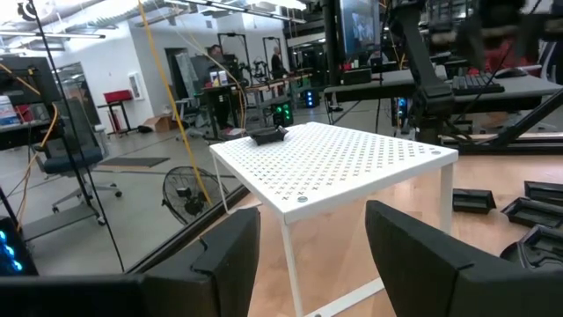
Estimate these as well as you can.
The actual distance between the spot at pixel column 183, row 210 and the spot at pixel column 276, row 149 is close to 1.7 metres.
As the crow flies, the spot at pixel column 145, row 52 to the spot at pixel column 166, row 257 is 4.6 metres.
In camera coordinates, the spot at pixel column 145, row 52 has a depth of 4.2 metres.
The z-distance from the camera to the spot at pixel column 166, row 257 is 0.4 metres.
In the real scene, the spot at pixel column 243, row 30 and the spot at pixel column 549, row 259 are separated by 4.4 metres, point to point.
The spot at pixel column 276, row 149 has a depth from the camera of 0.4 metres.
The spot at pixel column 549, row 259 lies at roughly 0.3 metres from the camera.
